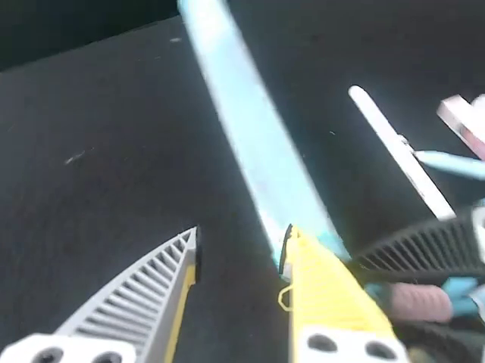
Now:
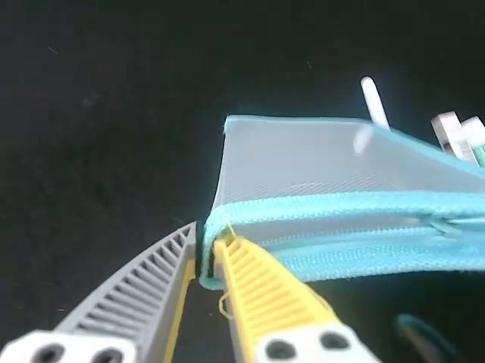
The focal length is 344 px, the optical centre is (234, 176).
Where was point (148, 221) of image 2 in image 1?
hidden
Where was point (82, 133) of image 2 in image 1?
[57, 202]
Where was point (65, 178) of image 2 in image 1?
[35, 250]
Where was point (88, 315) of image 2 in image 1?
on the gripper
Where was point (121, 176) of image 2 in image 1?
[93, 237]
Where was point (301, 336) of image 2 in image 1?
on the gripper
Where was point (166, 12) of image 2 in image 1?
[139, 85]
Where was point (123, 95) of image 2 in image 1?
[99, 159]
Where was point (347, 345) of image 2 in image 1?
on the gripper
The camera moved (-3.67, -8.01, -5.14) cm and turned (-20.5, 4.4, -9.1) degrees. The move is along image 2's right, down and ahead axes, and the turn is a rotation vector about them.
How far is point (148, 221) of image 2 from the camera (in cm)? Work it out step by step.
Same point in image 1: hidden, so can't triangulate
Depth ~ 34.4 cm
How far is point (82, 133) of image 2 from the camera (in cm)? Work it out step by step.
Same point in image 1: (57, 202)
Lens distortion: small
Corrected for the turn = (57, 202) rotated by (20.5, -4.4, 9.1) degrees = (19, 41)
Disparity in y = 41 - 133 = -92 px
Pixels from centre = 41 - 176 = -135 px
Depth = (focal length * move down - pixels from centre * move ahead) / disparity = (344 * (-8.01) - (-135) * (-5.14)) / (-92) = (-2755.44 - 693.9) / (-92) = -3449.34 / (-92) = 37.5 cm
